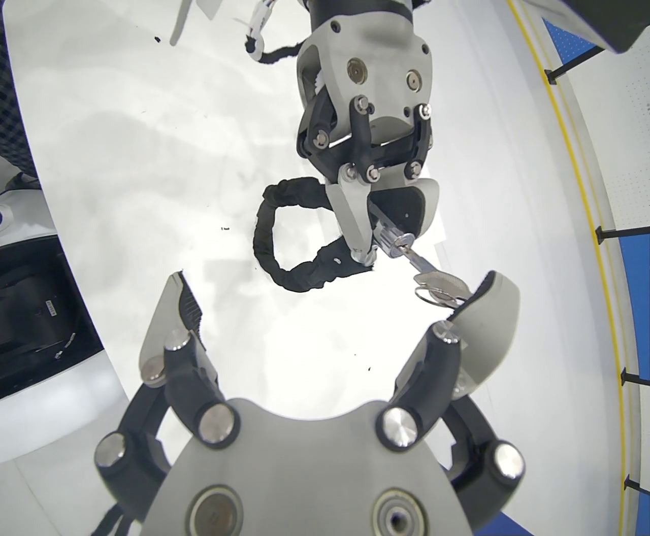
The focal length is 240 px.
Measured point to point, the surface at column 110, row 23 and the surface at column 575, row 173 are 120.4 inches apart.
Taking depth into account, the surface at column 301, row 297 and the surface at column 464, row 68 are 79.2 inches apart.
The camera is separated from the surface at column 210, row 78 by 15.1 inches.
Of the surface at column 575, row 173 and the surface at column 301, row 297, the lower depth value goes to the surface at column 301, row 297.
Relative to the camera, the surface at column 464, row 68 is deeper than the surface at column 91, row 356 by 39.1 inches.
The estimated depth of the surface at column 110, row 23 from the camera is 13.1 inches.
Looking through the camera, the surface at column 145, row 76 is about 13.8 inches away.
